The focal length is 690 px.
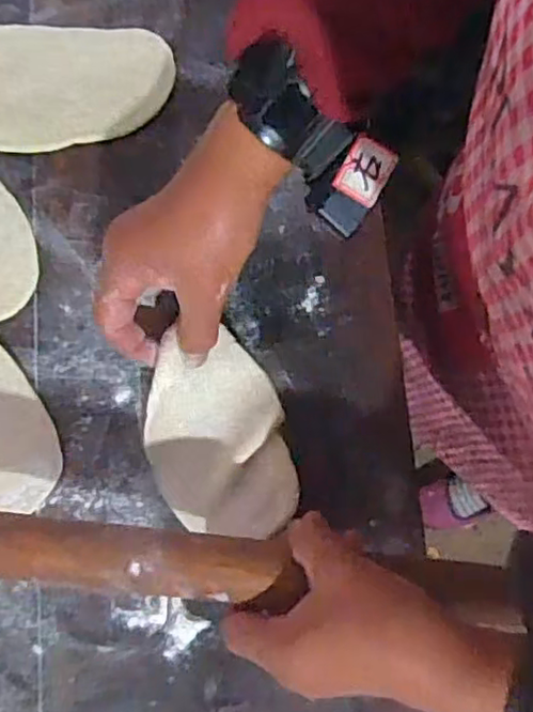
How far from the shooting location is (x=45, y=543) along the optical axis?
0.338 metres

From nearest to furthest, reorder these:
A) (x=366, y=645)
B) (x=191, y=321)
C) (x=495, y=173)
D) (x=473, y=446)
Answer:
(x=495, y=173)
(x=366, y=645)
(x=191, y=321)
(x=473, y=446)

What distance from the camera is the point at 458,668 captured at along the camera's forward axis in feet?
0.915

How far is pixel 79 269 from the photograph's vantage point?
442 millimetres

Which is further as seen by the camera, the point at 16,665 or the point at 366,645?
the point at 16,665

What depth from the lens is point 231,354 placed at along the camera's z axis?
1.360 ft

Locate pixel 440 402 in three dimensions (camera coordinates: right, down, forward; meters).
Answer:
(0.164, 0.044, 0.634)

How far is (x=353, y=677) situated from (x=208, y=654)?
0.386ft

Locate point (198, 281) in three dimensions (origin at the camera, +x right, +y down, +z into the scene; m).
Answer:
(-0.033, -0.037, 0.346)

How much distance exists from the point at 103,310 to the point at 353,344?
15.0 cm

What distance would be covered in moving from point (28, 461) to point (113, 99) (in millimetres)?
241

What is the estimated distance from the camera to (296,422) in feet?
1.351

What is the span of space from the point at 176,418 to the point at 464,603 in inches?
7.41

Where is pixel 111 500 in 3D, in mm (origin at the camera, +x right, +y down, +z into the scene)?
(-90, 86, 410)

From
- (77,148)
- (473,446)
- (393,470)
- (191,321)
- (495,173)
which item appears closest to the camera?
(495,173)

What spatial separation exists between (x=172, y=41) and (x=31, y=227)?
15.9cm

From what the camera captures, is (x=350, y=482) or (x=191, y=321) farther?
(x=350, y=482)

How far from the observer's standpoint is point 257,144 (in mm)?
322

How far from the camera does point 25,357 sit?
429mm

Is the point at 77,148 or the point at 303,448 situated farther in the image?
the point at 77,148

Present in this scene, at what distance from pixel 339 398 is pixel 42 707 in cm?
24.0

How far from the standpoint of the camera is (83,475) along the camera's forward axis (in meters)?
0.415

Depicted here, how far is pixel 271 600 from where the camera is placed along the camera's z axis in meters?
0.342
